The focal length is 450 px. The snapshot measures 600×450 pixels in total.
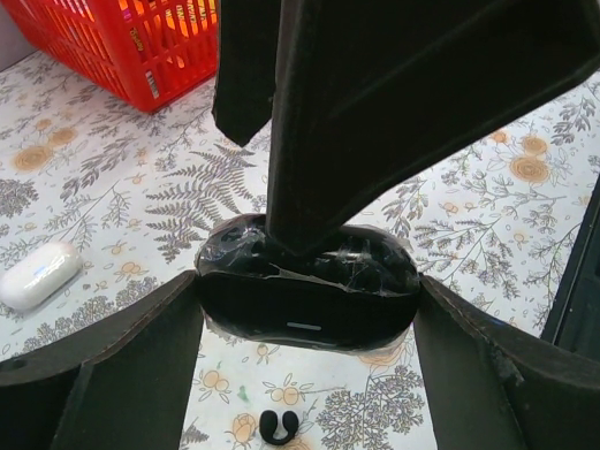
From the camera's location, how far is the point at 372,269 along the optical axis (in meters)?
0.124

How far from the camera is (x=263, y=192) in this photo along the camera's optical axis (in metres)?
0.453

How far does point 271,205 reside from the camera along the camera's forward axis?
10.4cm

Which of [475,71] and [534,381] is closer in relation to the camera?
[534,381]

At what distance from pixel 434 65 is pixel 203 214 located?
36.7 centimetres

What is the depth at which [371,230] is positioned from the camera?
13.5cm

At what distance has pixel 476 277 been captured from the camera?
38.3 cm

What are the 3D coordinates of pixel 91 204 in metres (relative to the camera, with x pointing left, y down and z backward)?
(0.205, -0.020, -0.449)

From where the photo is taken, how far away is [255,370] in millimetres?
339

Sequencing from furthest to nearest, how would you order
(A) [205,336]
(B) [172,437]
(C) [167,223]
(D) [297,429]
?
1. (C) [167,223]
2. (A) [205,336]
3. (D) [297,429]
4. (B) [172,437]

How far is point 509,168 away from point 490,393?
1.418 ft

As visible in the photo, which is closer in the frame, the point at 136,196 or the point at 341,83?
the point at 341,83

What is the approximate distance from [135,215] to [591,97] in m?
0.546

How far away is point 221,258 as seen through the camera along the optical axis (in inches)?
4.86

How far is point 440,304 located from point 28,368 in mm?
94

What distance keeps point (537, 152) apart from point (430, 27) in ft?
1.509

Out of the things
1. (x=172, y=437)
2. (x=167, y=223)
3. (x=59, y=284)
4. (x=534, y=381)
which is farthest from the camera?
(x=167, y=223)

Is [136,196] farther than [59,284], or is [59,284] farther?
[136,196]

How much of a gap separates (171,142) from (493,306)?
1.209ft

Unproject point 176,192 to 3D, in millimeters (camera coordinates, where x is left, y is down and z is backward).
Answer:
(123, -32, -456)

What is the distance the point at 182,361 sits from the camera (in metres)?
0.124

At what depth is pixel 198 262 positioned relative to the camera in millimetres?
130

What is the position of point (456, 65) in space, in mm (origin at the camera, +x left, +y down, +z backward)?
(-33, -33, -93)
